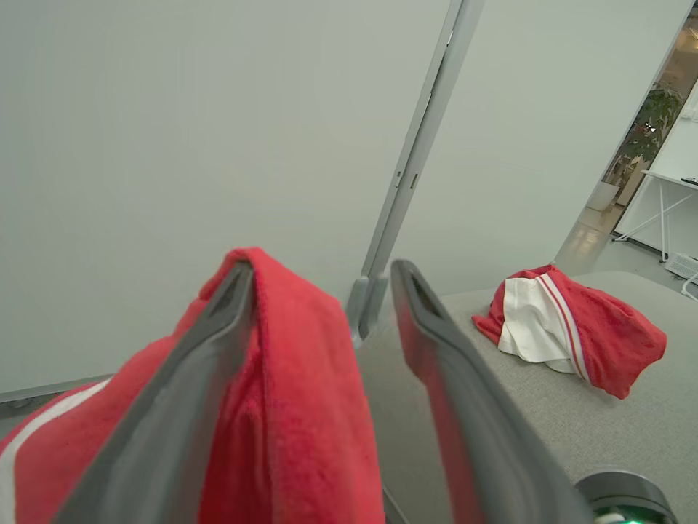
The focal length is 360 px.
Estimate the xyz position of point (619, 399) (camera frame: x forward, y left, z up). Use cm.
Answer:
(47.4, -34.3, -17.4)

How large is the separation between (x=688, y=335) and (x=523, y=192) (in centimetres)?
52.7

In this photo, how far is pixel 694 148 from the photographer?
122.33 inches

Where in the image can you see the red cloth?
(285, 378)

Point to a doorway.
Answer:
[656, 113]

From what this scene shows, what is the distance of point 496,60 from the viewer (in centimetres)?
75.6

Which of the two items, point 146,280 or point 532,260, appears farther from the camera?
point 532,260

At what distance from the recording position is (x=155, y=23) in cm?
38.2

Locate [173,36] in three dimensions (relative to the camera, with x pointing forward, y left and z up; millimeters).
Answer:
(400, 213, 276)

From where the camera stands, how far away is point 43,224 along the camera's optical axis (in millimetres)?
418

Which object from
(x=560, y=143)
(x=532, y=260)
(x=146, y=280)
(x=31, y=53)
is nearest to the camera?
(x=31, y=53)

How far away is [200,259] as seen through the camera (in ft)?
1.91

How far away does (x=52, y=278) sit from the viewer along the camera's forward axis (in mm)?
456

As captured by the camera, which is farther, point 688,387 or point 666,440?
point 688,387

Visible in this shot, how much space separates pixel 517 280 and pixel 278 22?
1.616 ft

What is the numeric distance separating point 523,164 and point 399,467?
0.86m

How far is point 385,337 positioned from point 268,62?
0.44 m

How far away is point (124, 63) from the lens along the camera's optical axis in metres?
0.39

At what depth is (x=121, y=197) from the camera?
0.46m

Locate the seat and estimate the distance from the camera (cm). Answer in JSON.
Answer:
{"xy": [685, 415], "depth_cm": 48.2}
